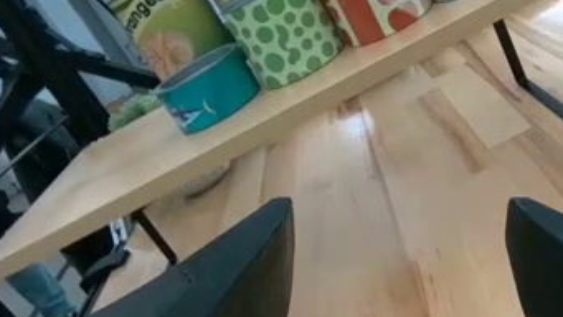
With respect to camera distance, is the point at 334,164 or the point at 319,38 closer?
the point at 319,38

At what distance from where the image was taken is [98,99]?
0.782 metres

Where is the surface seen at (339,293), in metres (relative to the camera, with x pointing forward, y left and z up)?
(0.383, -0.042, -0.095)

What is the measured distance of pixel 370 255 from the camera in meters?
0.400

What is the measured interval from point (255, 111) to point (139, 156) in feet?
0.339

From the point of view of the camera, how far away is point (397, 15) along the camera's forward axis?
1.028ft

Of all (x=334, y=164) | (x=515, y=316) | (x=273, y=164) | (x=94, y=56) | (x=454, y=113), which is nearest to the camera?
(x=515, y=316)

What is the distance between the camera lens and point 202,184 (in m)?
0.723

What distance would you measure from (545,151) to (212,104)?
250mm

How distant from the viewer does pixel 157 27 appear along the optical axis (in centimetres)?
40.2

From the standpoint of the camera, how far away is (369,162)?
53.0 centimetres

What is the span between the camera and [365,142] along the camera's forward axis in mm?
569

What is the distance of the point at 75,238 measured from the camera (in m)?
0.340

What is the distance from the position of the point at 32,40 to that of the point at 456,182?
0.578 m

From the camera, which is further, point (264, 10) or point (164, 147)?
point (164, 147)

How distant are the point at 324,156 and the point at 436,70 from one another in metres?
0.180

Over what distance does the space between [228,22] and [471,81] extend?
1.052 feet

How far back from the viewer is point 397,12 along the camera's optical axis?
31.3 cm

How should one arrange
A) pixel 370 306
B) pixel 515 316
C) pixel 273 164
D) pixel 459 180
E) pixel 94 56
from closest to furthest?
pixel 515 316, pixel 370 306, pixel 459 180, pixel 273 164, pixel 94 56

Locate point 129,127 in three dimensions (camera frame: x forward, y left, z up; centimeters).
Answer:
(50.6, 13.4, 2.8)

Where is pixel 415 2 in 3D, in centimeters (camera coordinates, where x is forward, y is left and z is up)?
(31.5, -8.2, 9.6)

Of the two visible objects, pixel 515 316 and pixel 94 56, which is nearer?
pixel 515 316

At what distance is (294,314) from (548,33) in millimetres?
410
